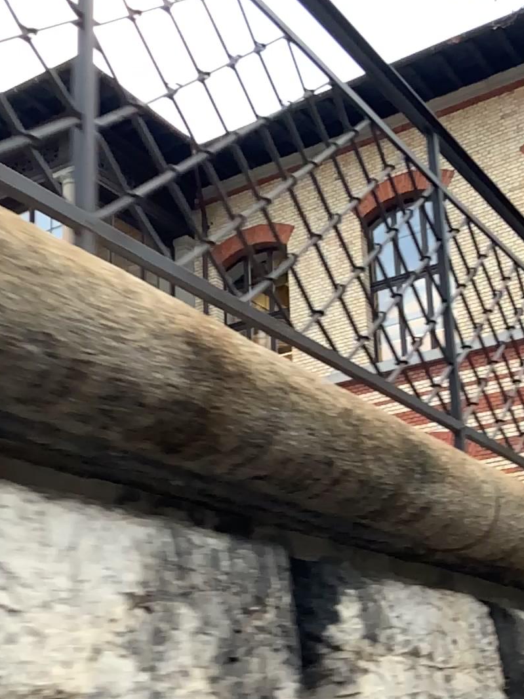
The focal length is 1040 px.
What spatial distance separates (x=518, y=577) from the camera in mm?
2306

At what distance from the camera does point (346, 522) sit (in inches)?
67.9

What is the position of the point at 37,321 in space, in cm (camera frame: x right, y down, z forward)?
(-22, -3, 102)

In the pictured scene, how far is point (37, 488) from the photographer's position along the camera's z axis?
1.22 metres

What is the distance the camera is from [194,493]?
4.84 ft

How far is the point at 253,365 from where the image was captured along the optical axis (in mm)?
1315

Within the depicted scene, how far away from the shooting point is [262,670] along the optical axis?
142cm

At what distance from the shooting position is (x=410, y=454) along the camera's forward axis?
1.70m

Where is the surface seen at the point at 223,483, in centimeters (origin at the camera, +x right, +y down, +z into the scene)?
(-5, 19, 146)

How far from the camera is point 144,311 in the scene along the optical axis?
3.79ft

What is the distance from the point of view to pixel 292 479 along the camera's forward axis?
4.88 feet

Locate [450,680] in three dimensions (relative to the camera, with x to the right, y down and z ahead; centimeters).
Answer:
(35, 61, 190)
